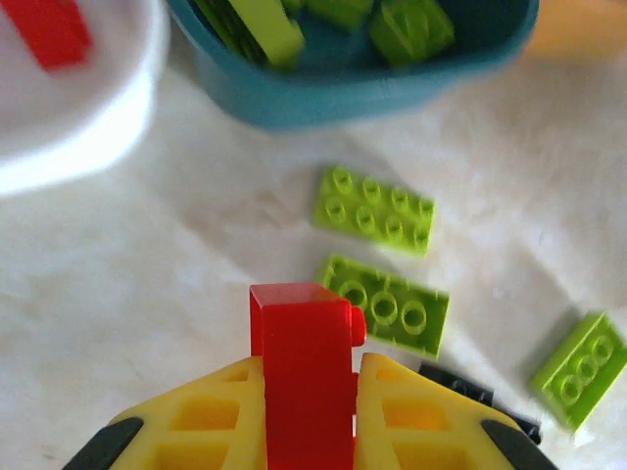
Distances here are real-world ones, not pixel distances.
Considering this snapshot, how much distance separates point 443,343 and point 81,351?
176 millimetres

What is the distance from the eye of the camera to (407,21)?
0.669 ft

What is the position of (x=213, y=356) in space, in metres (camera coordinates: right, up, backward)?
(-0.043, -0.055, -0.177)

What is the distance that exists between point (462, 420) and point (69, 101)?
199mm

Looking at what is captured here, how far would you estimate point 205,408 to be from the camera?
71 mm

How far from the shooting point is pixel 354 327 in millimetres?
89

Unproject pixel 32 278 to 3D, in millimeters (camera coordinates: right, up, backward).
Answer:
(-118, -17, -164)

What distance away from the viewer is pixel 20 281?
162 mm

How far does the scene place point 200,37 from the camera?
13.0cm

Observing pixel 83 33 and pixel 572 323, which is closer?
pixel 83 33

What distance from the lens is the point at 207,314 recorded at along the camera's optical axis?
179 millimetres

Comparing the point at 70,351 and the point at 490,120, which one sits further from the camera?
the point at 490,120

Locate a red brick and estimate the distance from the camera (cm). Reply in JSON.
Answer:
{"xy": [299, 343], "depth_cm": 8.0}

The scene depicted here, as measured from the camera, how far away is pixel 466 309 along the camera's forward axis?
0.703 ft

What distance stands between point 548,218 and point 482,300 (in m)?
0.072

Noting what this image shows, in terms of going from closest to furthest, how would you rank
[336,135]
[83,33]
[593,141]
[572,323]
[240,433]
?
[240,433] < [83,33] < [336,135] < [572,323] < [593,141]

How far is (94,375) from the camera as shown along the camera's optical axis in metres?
0.164

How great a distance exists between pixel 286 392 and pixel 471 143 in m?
0.205
